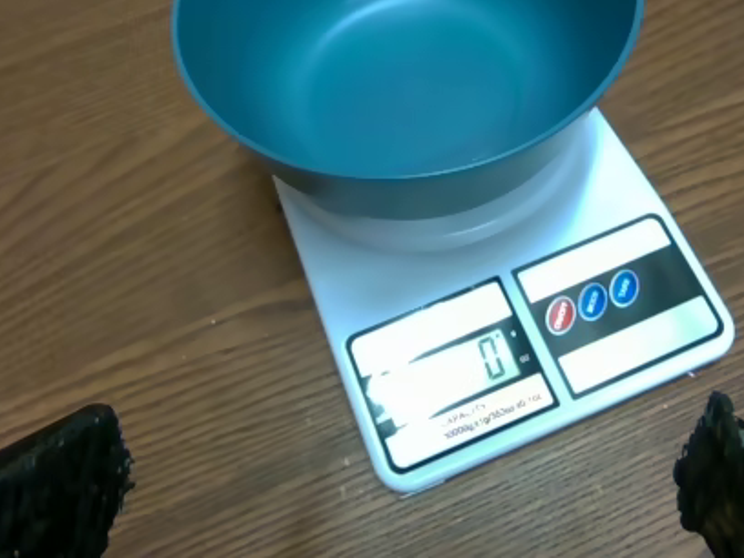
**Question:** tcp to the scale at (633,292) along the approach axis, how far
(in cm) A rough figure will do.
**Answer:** About 13 centimetres, forward only.

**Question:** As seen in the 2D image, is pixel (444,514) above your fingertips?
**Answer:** No.

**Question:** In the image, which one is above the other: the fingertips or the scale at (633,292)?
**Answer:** In the image, the scale at (633,292) is above the fingertips.

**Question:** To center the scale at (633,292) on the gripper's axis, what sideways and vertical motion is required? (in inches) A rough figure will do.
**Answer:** Shift 3 inches to the right and 2 inches down.

